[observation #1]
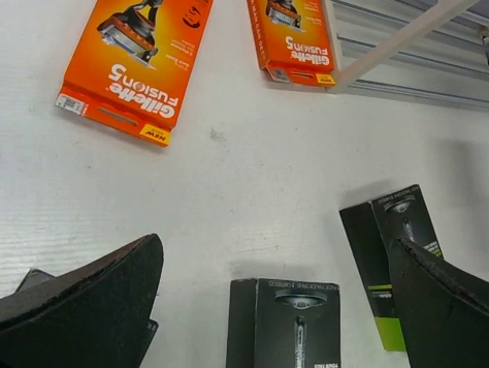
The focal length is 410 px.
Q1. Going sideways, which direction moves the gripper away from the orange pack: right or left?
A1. right

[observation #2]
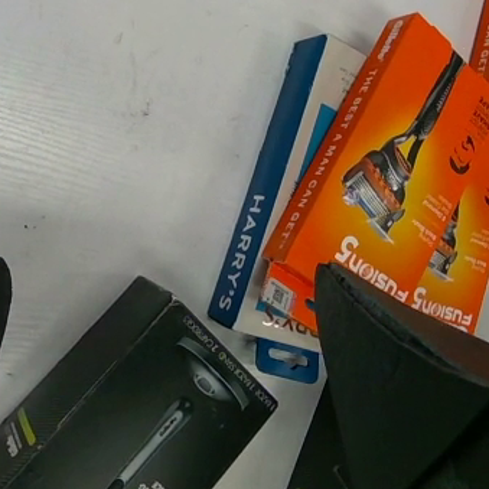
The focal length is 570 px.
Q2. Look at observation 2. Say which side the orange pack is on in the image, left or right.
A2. right

